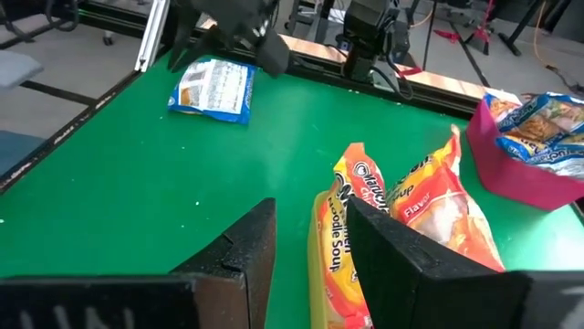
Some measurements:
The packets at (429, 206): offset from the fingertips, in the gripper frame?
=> 79 mm right, 38 mm down and 74 mm forward.
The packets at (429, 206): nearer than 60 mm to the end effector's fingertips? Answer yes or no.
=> No.
